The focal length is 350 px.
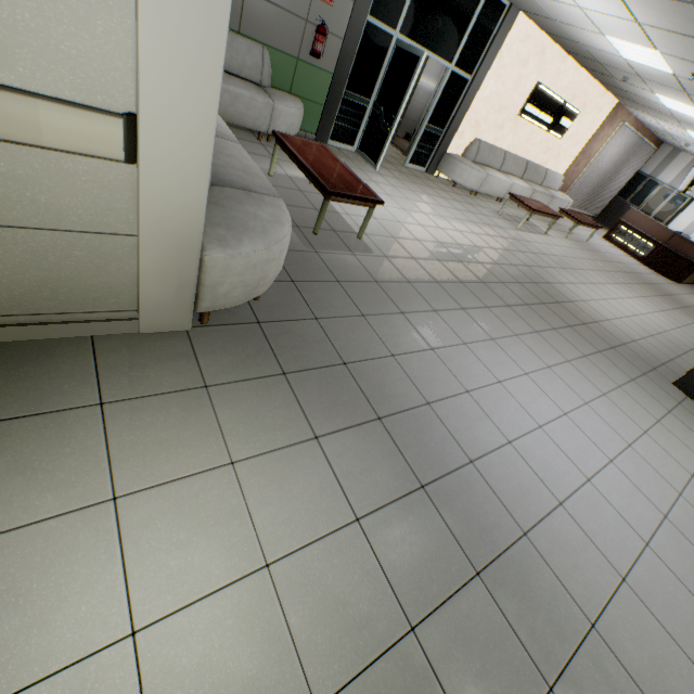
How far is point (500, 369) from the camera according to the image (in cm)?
341

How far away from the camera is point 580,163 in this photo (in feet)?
38.6

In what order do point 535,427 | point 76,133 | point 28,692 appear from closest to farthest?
1. point 28,692
2. point 76,133
3. point 535,427

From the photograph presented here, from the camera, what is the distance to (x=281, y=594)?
1.45 metres

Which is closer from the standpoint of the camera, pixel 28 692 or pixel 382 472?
pixel 28 692

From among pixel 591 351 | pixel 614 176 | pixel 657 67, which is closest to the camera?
pixel 591 351

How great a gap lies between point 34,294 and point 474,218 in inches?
295

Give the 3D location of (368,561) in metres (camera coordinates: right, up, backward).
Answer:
(0.10, -1.03, -1.68)

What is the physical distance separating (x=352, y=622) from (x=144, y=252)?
198 centimetres

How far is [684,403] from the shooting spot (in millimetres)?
4547

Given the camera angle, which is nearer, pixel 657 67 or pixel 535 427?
pixel 535 427

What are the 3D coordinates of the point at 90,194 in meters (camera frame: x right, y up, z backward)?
(-1.11, 0.66, -1.50)

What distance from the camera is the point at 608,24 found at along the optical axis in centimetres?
533

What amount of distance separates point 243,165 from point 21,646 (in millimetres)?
3071

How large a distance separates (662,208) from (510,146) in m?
8.33

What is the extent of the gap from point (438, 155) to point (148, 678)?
9.89 m

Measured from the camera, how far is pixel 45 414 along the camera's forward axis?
5.23 feet

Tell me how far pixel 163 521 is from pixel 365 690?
1045 mm

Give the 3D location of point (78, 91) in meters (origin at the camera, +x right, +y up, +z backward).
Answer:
(-0.97, 0.92, -1.25)

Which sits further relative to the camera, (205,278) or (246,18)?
(246,18)

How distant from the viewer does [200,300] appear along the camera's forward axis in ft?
7.01

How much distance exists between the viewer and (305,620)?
1.42m

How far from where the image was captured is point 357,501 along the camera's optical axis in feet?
6.14
